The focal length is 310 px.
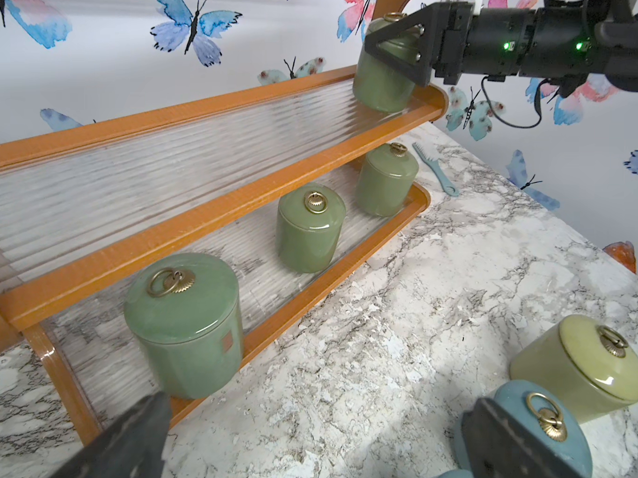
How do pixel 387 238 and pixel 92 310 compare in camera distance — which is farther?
pixel 387 238

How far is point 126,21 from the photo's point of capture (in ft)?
1.35

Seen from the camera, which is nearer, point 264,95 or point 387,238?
point 264,95

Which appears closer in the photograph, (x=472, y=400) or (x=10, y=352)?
(x=10, y=352)

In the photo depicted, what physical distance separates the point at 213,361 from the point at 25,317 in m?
0.12

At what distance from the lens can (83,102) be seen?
44.2 cm

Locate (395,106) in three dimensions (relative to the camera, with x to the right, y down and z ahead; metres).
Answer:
(0.090, -0.146, 0.368)

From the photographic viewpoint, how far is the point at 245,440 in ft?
0.90

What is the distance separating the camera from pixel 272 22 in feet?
1.72

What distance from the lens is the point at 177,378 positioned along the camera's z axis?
0.774 ft

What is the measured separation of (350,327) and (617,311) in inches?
16.29

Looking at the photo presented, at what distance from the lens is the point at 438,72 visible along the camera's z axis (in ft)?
1.02

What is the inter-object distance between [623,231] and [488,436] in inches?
27.93

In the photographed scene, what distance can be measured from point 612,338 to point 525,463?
1.067ft

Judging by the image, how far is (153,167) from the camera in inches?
9.69

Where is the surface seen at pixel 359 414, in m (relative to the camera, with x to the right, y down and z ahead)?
(0.039, 0.157, 0.307)

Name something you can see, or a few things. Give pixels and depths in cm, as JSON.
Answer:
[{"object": "sage green canister", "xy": [380, 85], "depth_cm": 35.1}]

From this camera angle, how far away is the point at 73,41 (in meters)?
0.39
